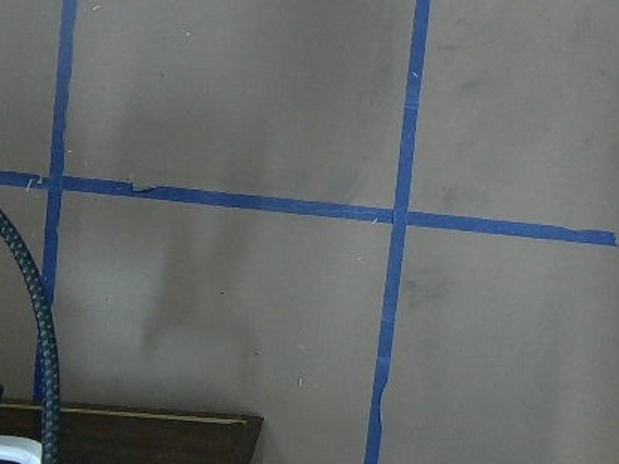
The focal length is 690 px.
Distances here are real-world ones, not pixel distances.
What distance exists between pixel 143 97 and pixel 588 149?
0.314 meters

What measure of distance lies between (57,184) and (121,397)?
16.0 cm

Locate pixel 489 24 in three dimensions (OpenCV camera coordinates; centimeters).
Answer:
(12.5, -14.4, 47.7)

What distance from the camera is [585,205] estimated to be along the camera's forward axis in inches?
18.98

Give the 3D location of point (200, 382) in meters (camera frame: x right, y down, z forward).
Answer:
(-0.079, 0.109, 0.503)

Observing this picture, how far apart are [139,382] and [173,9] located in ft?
0.871

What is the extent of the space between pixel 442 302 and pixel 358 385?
85 mm

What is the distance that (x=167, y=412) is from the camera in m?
0.501

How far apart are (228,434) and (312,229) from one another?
15.3cm

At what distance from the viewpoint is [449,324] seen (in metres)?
0.492

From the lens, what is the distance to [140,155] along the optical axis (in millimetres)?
494

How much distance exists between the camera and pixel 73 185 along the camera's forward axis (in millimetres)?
497

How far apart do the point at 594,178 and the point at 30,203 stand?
0.399 meters

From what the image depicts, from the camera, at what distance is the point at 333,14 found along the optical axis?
48.1 centimetres

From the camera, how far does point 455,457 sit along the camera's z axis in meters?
0.498

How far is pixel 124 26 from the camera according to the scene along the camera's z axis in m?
0.488

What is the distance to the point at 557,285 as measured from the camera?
48.7 cm

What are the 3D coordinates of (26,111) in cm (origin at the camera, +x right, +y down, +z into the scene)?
(-19.9, -8.5, 49.5)
